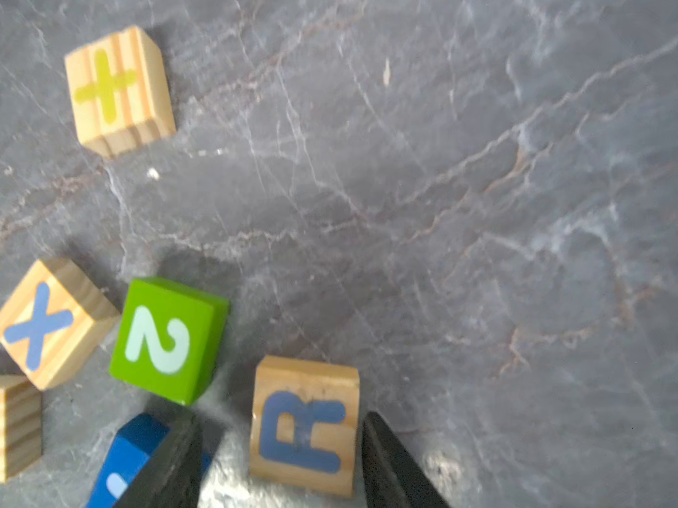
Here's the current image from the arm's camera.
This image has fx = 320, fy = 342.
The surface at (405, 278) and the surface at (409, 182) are 0.03 meters apart.
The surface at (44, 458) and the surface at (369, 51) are 0.18 meters apart.
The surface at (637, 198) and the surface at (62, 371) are 0.18 meters apart.
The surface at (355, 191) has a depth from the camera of 0.11 meters.
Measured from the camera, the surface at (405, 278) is 0.11 meters away.
